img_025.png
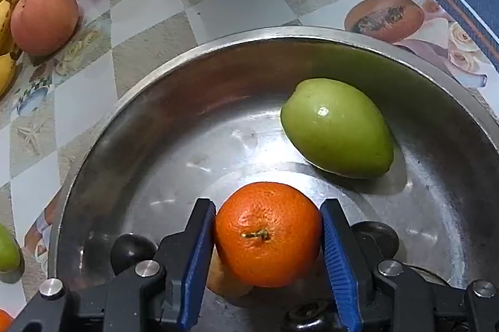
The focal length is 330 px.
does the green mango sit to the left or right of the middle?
right
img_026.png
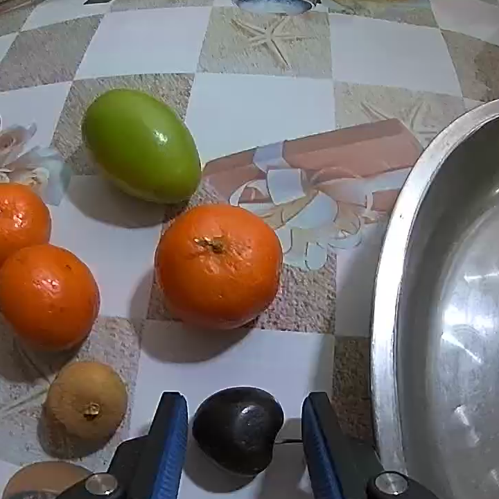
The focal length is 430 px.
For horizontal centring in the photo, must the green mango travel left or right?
right
